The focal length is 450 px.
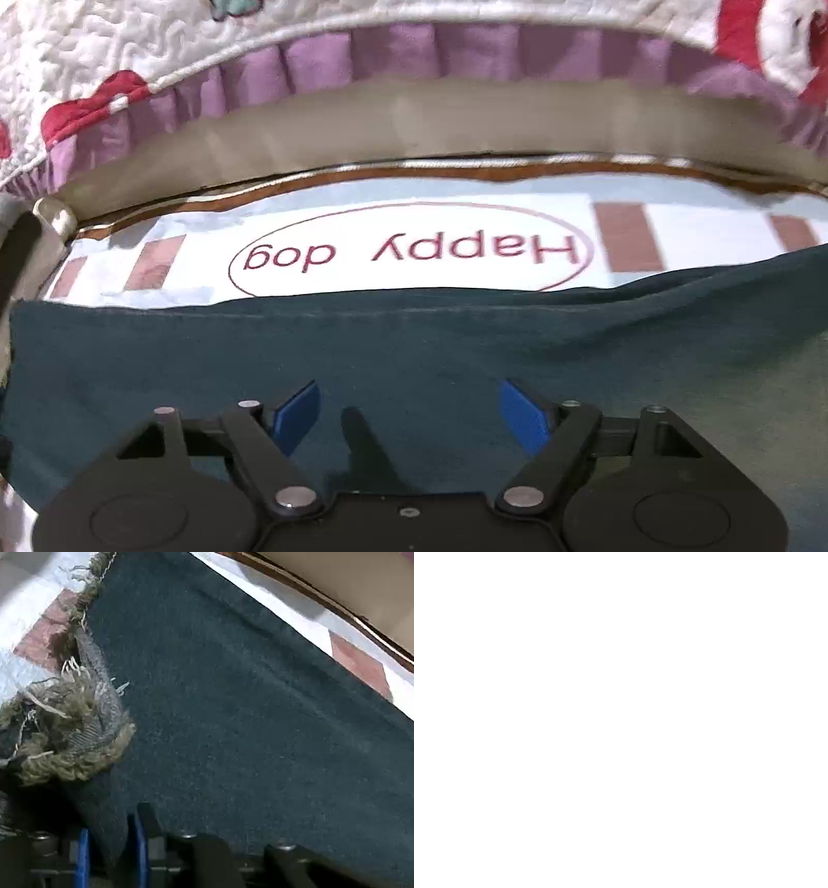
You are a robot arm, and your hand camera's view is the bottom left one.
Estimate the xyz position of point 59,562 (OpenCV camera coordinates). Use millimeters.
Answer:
(-94, -105, 274)

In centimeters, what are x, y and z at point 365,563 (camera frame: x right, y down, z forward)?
(15.6, -14.4, 39.3)

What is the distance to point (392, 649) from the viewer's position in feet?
1.46

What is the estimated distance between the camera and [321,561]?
40.6 centimetres

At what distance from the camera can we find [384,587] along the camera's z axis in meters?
0.41

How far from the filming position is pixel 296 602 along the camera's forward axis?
0.40 metres

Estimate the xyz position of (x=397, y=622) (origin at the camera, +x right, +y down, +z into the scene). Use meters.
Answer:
(0.200, -0.097, 0.432)

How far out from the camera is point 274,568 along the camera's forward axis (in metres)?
0.41

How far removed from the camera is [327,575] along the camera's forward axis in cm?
41.6

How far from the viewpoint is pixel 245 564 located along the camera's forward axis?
0.40 m

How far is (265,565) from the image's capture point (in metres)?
0.40

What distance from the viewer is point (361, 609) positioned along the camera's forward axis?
433mm

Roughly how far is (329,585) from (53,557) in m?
0.27
